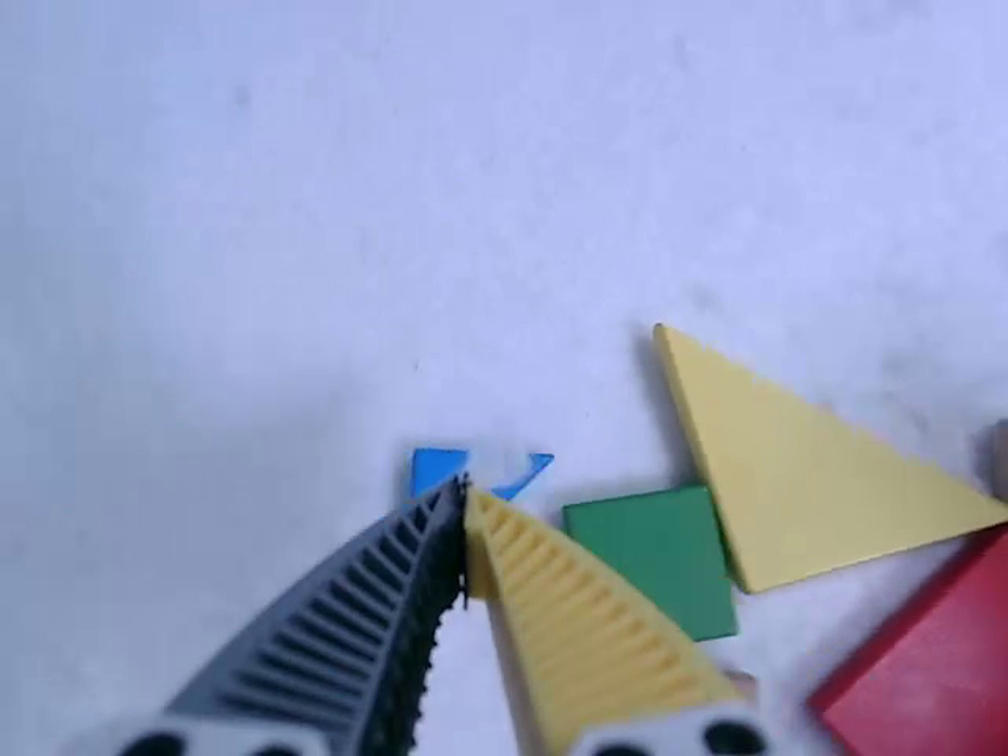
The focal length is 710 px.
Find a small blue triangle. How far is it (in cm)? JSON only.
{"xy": [435, 465], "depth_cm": 17.3}
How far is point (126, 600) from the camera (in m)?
0.18
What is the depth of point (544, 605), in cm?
9.9
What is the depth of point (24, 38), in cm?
20.3
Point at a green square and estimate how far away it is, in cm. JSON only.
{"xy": [659, 539], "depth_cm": 17.0}
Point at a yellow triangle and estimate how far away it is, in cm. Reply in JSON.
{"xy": [813, 496], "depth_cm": 17.2}
